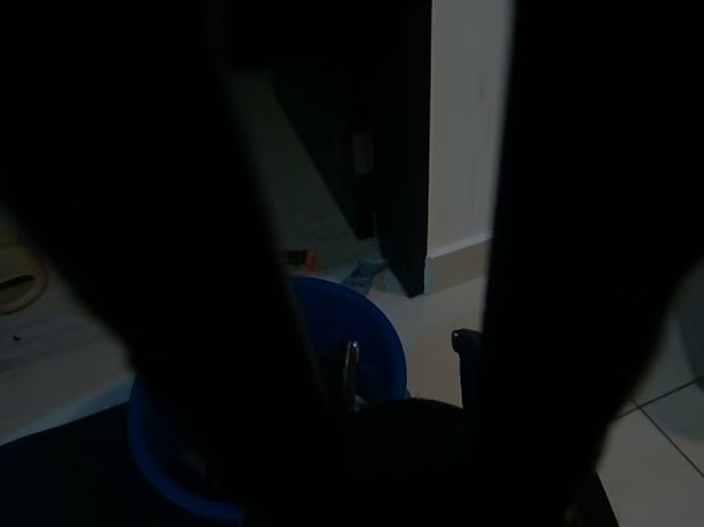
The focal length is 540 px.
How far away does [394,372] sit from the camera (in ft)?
1.73

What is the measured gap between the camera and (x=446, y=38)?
25.60 inches

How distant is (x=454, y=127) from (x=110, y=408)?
66.3 centimetres

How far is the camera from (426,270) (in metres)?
0.89

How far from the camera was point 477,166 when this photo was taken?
80.4 centimetres

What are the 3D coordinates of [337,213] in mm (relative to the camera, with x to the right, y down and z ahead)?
(-29, -102, 1100)

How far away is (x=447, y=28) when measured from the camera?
2.111 ft

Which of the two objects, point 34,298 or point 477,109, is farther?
point 34,298

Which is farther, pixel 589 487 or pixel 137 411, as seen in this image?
pixel 137 411

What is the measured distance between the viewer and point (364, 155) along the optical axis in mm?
918

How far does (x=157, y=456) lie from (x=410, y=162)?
0.48 meters

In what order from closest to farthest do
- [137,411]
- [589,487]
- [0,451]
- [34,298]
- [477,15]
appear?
[589,487], [137,411], [477,15], [0,451], [34,298]

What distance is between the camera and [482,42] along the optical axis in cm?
67.5

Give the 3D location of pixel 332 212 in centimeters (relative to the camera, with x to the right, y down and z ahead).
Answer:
(-4.0, -10.5, 110.4)

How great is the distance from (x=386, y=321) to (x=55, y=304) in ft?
2.36

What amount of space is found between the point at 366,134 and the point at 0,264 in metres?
0.71

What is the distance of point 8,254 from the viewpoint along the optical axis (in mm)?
1019

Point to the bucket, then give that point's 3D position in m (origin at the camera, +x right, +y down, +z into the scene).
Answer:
(375, 328), at (0.024, 0.068, 0.563)
